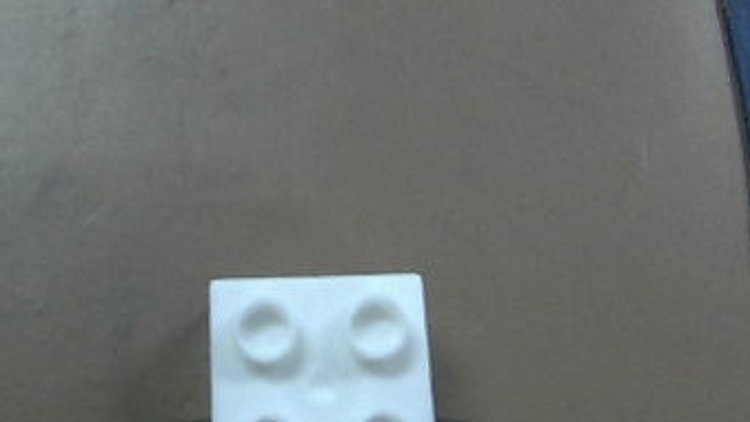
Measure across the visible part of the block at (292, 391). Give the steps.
Actual span ≈ 3.1 cm
Edge pixels: (211, 394), (430, 388)
Apparent span = sqrt((430 - 211)^2 + (394 - 388)^2) = 219 px
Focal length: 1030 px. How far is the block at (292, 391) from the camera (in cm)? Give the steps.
Distance from the camera = focal length * actual span / apparent span = 1030 * 3.1 / 219 = 14.6 cm
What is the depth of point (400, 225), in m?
0.18
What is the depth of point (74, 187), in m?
0.18
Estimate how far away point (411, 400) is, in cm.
14.7
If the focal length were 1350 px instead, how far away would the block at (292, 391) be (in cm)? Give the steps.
Distance from the camera = focal length * actual span / apparent span = 1350 * 3.1 / 219 = 19.1 cm
